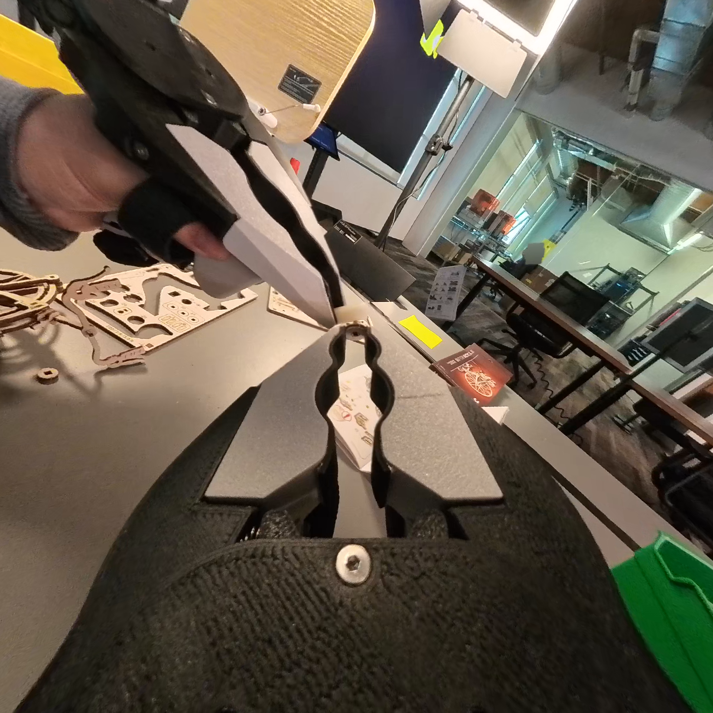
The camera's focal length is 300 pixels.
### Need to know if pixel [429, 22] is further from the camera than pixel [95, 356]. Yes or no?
Yes.

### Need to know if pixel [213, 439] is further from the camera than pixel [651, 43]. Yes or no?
No.

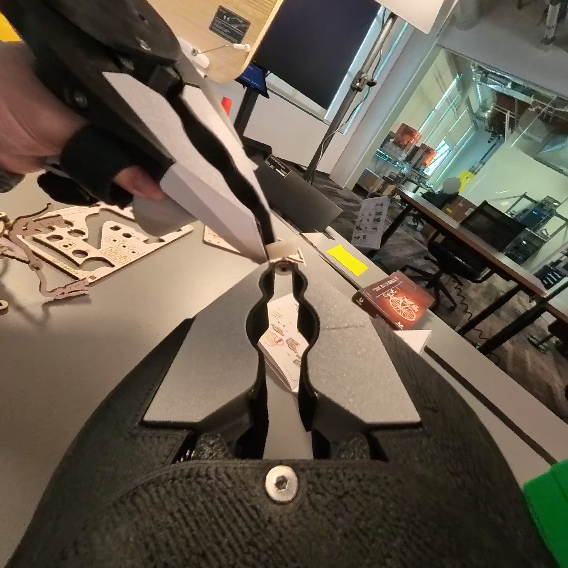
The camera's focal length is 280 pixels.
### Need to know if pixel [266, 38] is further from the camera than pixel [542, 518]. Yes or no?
Yes.

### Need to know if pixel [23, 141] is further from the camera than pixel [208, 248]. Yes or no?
No.

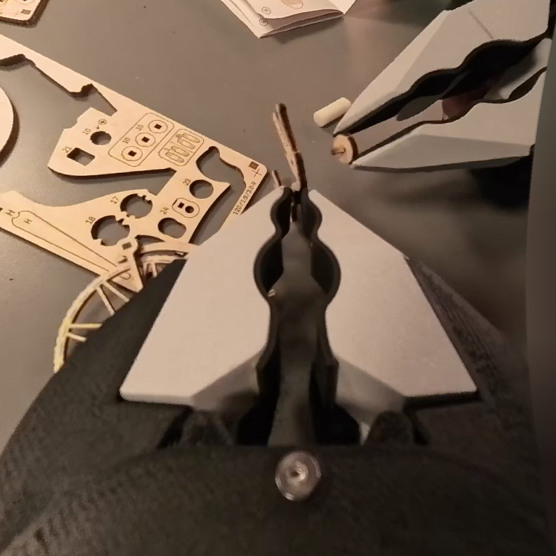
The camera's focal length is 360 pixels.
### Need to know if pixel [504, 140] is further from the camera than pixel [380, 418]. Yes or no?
Yes.

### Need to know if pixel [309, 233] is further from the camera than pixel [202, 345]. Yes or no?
Yes.

